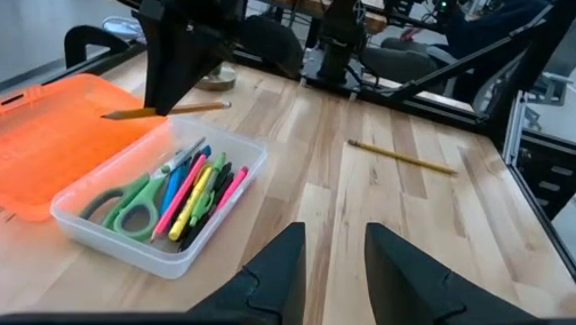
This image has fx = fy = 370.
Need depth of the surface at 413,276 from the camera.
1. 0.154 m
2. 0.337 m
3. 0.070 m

3

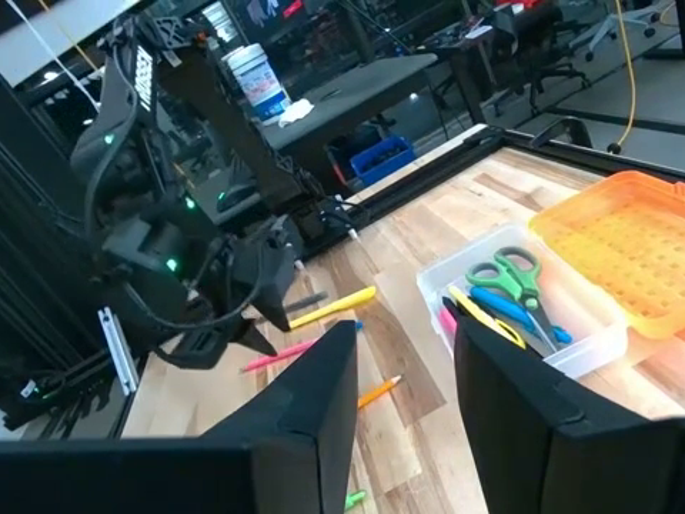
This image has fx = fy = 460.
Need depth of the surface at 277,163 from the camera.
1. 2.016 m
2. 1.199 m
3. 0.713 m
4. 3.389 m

3

